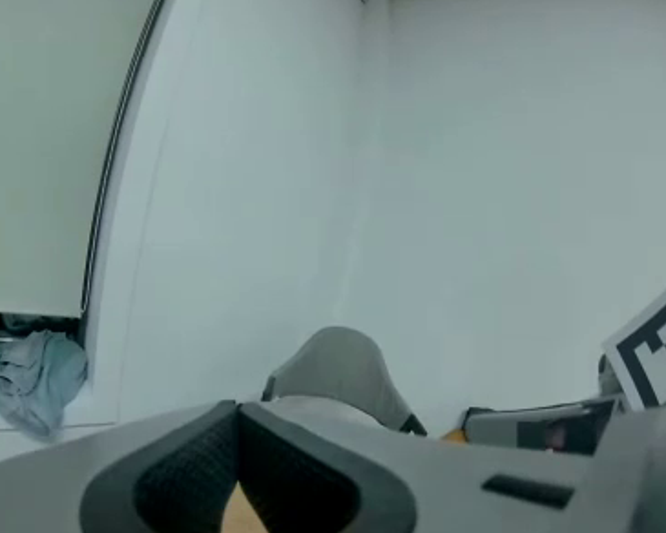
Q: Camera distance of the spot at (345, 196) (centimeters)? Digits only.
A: 146.2
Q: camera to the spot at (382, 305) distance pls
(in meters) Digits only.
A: 1.301
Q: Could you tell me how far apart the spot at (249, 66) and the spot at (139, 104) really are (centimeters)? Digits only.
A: 47.1
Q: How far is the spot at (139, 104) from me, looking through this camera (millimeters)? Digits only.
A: 597
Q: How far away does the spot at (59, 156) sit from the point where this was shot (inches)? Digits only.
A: 21.4
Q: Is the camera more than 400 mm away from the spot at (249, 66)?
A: yes
